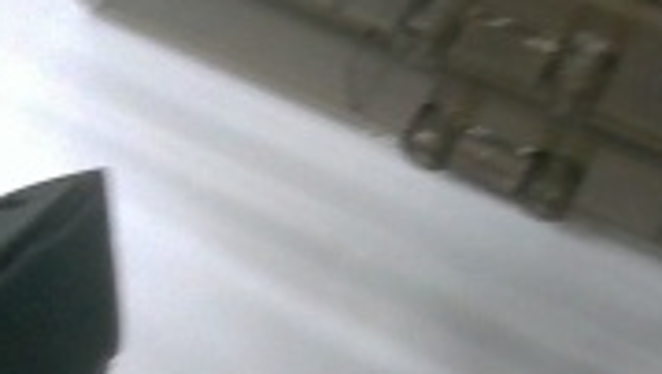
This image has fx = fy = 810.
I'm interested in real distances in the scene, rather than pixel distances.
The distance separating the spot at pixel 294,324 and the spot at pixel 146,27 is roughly 8.6 cm.
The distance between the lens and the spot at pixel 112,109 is 19.8 cm.
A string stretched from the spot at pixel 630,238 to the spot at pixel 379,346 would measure 5.6 cm.
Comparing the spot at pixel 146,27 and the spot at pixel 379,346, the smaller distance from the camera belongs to the spot at pixel 379,346.
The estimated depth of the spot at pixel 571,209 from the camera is 16.2 cm.
